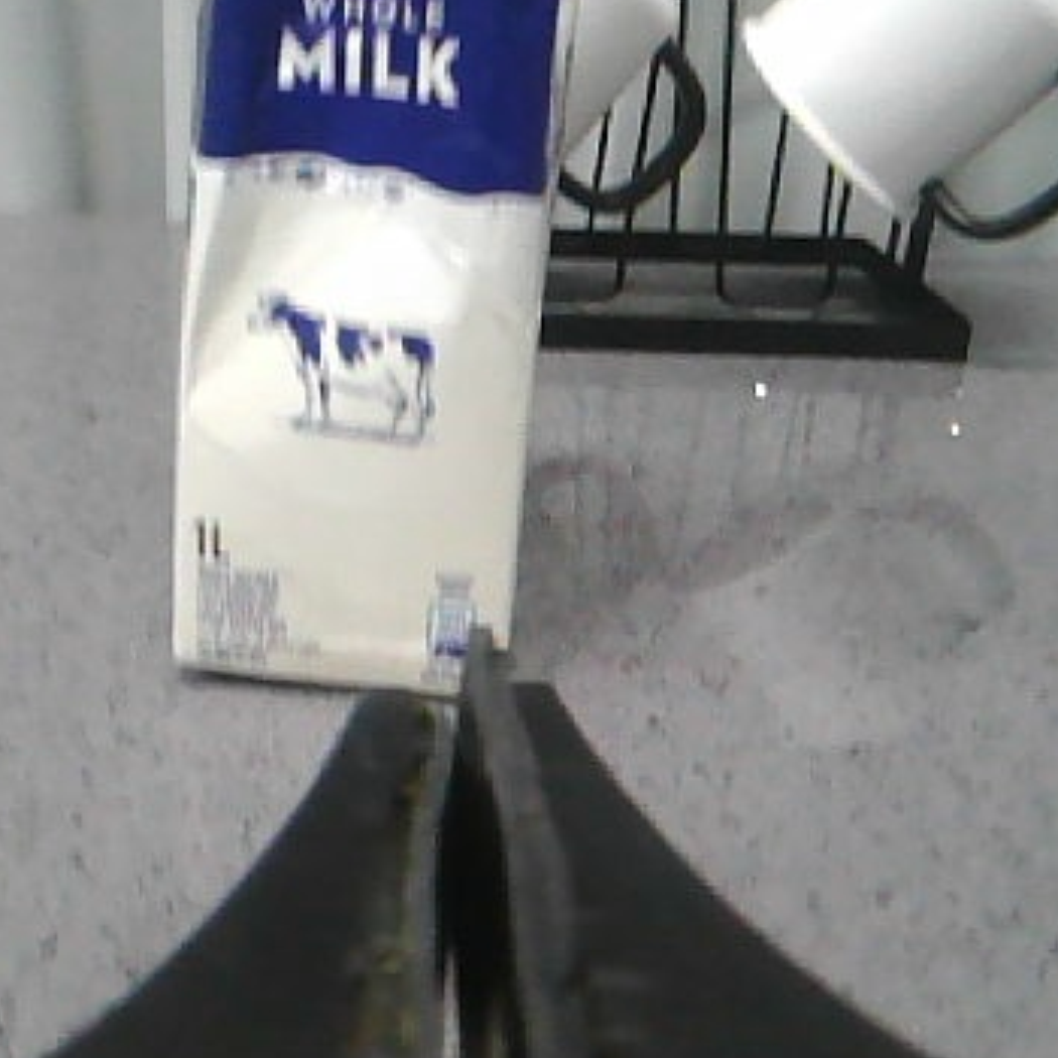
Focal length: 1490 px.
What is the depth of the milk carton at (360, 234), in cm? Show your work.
Physical span ~ 7.2 cm
Endpoints: (187, 227), (549, 243)
Apparent span = sqrt((549 - 187)**2 + (243 - 227)**2) = 362 px
Distance = focal length * physical span / apparent span = 1490 * 7.2 / 362 = 29.6 cm
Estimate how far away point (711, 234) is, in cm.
67.8
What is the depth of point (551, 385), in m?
0.529
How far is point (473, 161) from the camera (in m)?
0.282
